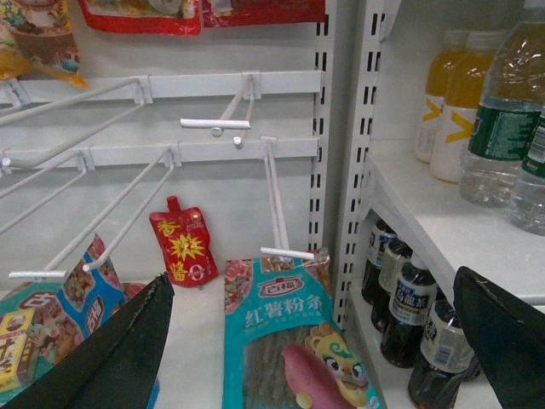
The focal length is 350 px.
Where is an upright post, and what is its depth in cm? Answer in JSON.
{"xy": [356, 170], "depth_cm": 59.3}
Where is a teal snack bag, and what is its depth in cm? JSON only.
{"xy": [294, 341], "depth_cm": 47.4}
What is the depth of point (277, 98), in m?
0.51
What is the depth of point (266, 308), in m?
0.54
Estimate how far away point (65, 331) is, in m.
0.33
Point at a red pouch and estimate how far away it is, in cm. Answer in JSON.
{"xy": [183, 246], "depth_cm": 60.9}
